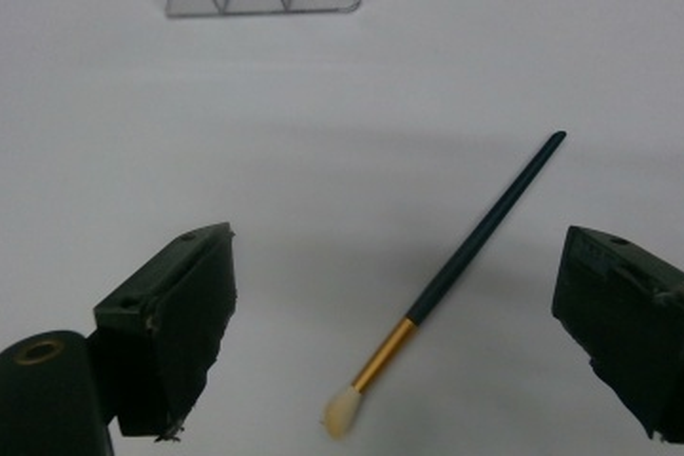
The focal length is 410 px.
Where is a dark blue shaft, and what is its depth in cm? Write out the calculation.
Position in the image: (437, 287)
Opposite edges: (412, 319), (563, 131)
Apparent span = √((563 − 412)² + (319 − 131)²) = 241 px
Real span ≈ 10.9 cm
Depth = focal length × real span / apparent span = 410 × 10.9 / 241 = 18.5 cm
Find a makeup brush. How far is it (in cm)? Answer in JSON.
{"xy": [342, 403], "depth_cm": 16.9}
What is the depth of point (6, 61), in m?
0.27
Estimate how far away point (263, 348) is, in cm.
18.4
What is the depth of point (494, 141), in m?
0.19
